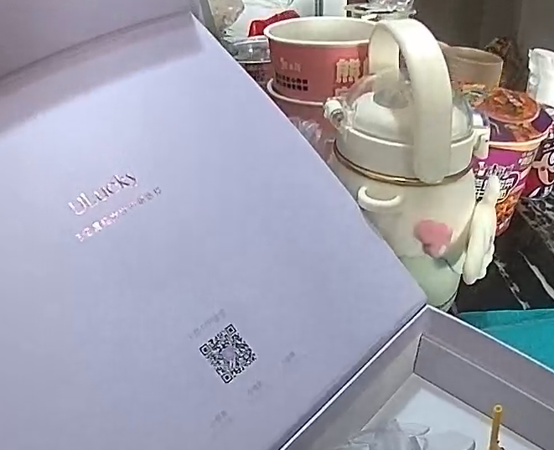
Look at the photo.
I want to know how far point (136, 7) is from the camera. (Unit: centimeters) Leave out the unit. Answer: 26.0
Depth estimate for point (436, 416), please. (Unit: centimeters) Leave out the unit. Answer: 26.4
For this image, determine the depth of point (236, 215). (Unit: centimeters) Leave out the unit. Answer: 23.7
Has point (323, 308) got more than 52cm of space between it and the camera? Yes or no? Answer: No.
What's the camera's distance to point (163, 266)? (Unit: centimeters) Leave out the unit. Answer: 21.2
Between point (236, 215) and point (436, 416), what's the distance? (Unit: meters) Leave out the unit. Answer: 0.157
